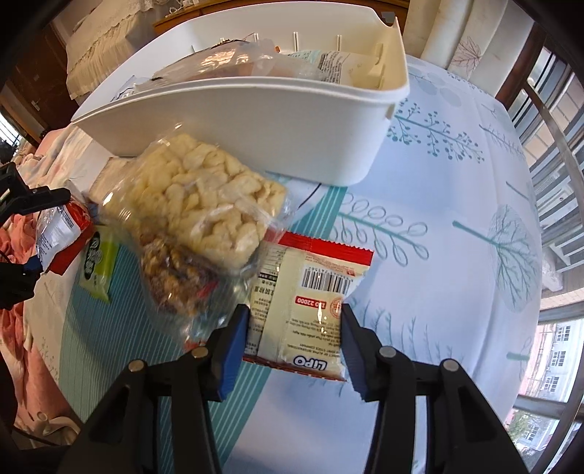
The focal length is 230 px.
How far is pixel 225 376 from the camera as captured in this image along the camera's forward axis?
0.226 feet

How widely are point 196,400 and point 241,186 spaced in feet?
0.357

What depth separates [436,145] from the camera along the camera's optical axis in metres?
0.161

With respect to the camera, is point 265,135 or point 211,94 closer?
point 211,94

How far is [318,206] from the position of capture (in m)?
0.151

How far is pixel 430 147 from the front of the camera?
0.160 meters

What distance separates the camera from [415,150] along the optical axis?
160 millimetres

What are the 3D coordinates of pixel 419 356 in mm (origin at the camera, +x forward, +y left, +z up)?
(117, -83, -69)

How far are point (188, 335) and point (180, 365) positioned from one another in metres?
0.065

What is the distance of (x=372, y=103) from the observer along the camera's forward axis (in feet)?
0.225

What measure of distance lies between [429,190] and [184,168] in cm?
17.4

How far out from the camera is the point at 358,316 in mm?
129

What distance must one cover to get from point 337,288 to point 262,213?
5.9 centimetres

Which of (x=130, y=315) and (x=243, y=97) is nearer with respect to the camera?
(x=243, y=97)

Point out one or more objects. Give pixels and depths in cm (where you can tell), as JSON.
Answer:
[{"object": "LIPO packet", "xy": [310, 306], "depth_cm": 11.4}, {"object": "clear puffed-snack bag", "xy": [204, 204]}]

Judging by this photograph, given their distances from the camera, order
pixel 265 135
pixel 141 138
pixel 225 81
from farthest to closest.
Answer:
pixel 141 138 → pixel 265 135 → pixel 225 81

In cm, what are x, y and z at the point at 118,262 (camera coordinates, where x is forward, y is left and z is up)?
(15.5, 15.5, -1.0)

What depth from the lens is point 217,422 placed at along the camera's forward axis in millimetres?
114
